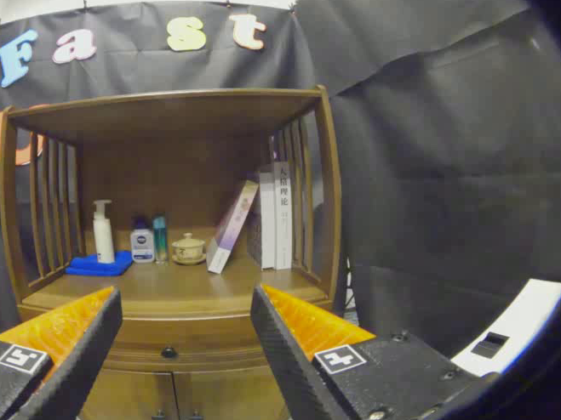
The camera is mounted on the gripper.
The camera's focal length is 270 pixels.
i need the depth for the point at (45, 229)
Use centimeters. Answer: 41.6 cm
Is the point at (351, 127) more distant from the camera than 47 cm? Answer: yes
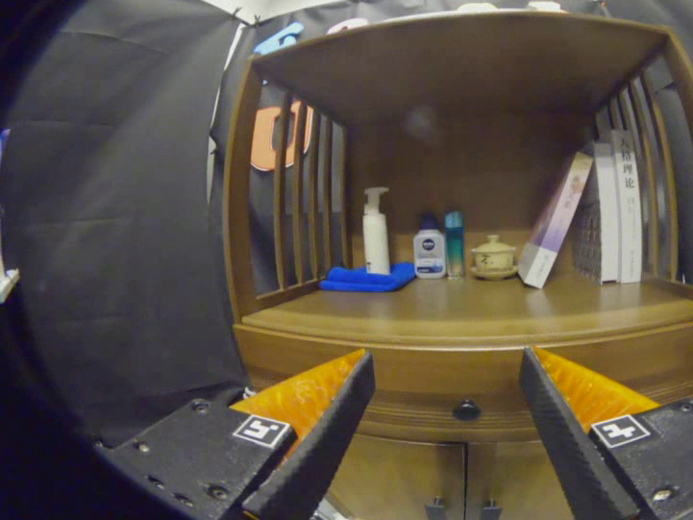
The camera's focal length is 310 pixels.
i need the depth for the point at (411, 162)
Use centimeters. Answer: 59.5 cm
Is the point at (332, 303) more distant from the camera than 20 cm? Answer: yes
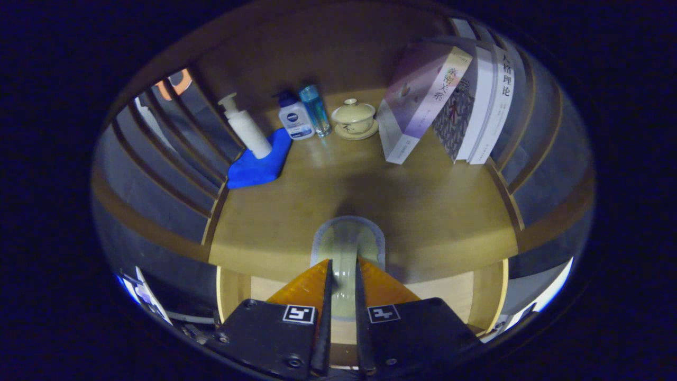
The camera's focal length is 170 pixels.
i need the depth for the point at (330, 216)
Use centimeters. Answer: 23.2 cm
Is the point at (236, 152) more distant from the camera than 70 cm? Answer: no
